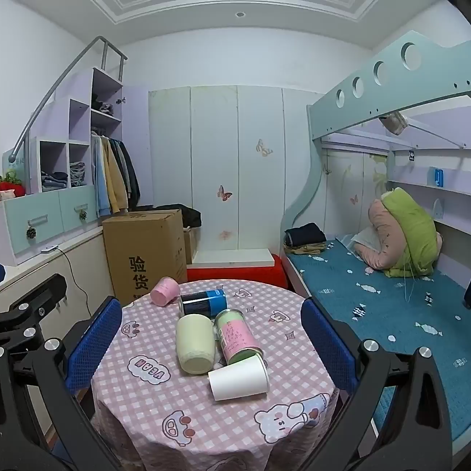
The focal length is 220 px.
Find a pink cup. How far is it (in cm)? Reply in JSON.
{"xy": [166, 291], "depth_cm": 59.6}
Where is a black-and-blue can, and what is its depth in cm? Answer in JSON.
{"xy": [205, 303], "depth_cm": 51.7}
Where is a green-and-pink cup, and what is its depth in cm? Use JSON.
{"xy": [237, 335], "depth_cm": 37.5}
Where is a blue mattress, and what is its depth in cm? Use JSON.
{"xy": [391, 308], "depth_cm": 81.7}
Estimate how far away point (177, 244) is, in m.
1.38
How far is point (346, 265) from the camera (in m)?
1.38
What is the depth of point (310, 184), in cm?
175.3
